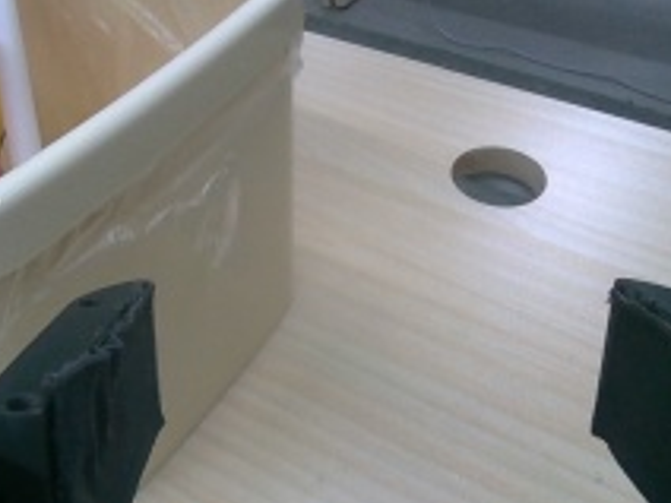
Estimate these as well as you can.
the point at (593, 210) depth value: 13.9 inches
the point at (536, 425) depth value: 10.5 inches
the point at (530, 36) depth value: 67.9 inches
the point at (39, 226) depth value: 5.8 inches
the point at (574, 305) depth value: 12.2 inches
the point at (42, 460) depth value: 2.6 inches
